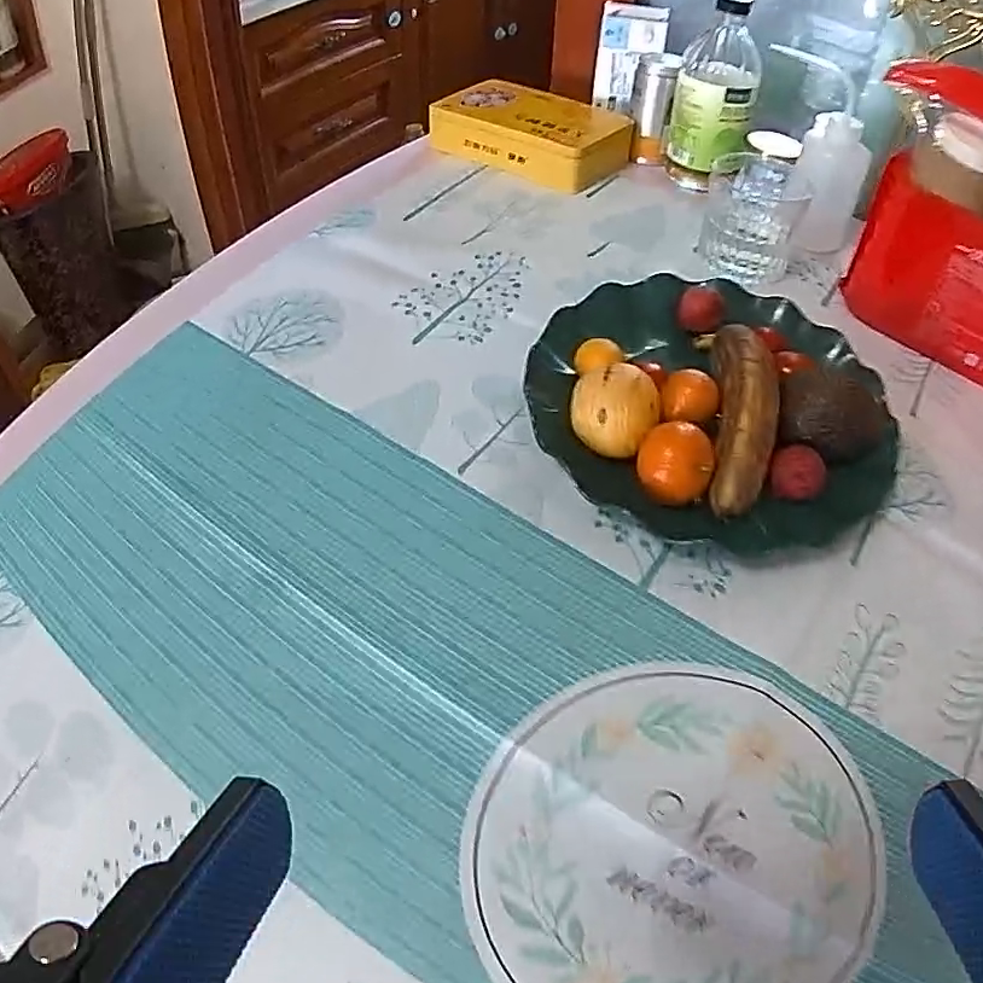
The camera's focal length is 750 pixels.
If this photo were rotated 180 degrees, which would then sit nearer the bottom edge, the yellow fruit seen at (612, 402) or the bottle seen at (720, 70)?
Answer:
the bottle
To slide the bottle seen at (720, 70) toward the centre of the photo, which side of it should you push on, left or right?
Answer:
right
After spinning the image a half circle, would the bottle seen at (720, 70) lie right or left of centre?
Answer:
left
